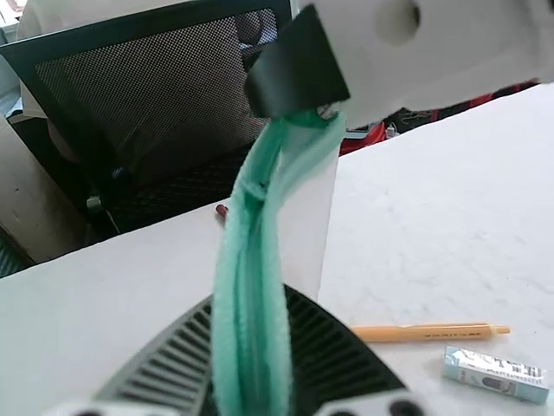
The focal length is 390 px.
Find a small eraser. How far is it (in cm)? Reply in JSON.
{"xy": [495, 373], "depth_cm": 23.9}
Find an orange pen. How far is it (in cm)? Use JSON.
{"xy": [428, 329], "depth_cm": 28.2}
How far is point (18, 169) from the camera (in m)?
0.98
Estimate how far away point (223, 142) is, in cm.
81.8
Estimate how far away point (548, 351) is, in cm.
25.2
